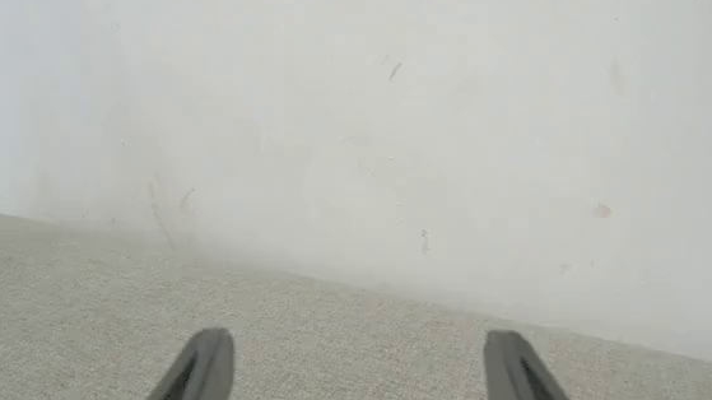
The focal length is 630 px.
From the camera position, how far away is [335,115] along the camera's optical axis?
0.491 meters

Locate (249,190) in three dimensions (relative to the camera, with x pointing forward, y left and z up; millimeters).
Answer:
(549, 92, 7)

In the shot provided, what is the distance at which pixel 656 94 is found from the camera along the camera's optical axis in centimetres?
39.2

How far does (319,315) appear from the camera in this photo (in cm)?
36.3

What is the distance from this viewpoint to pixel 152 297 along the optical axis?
1.236ft

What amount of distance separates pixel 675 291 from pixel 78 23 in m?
0.526

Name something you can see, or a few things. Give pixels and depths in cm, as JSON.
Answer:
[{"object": "white wall", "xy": [443, 1], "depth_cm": 43.0}]

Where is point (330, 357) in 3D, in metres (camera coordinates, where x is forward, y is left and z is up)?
(0.313, 0.013, -0.081)

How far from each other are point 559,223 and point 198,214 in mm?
324

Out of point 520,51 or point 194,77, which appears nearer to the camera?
point 520,51

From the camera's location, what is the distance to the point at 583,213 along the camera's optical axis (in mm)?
433

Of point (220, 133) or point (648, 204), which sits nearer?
point (648, 204)

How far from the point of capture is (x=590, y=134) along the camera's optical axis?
416 millimetres

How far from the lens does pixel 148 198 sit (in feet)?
1.980

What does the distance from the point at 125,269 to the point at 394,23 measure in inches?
9.78

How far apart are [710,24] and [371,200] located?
251mm

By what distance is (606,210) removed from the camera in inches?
16.76

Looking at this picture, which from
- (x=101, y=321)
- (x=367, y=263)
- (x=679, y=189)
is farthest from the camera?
(x=367, y=263)
